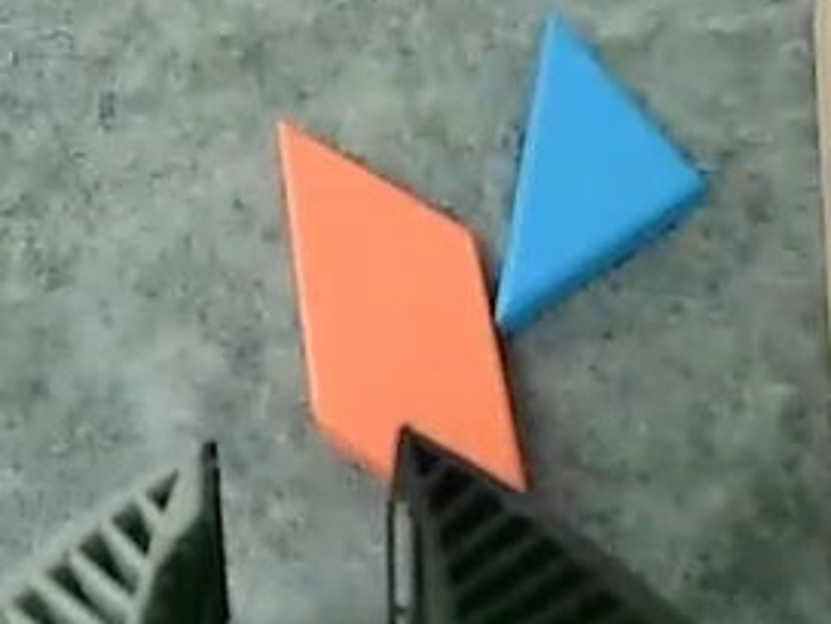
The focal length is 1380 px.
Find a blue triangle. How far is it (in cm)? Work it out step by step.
Pixel: (600, 178)
Edge pixels: (521, 172), (696, 202)
Apparent size = √((696 − 521)² + (202 − 172)²) = 178 px
Physical size ≈ 2.4 cm
Distance = focal length × physical size ÷ apparent size = 1380 × 2.4 ÷ 178 = 18.6 cm
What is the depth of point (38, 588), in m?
0.10
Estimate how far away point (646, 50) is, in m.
0.20
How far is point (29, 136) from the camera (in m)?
0.21
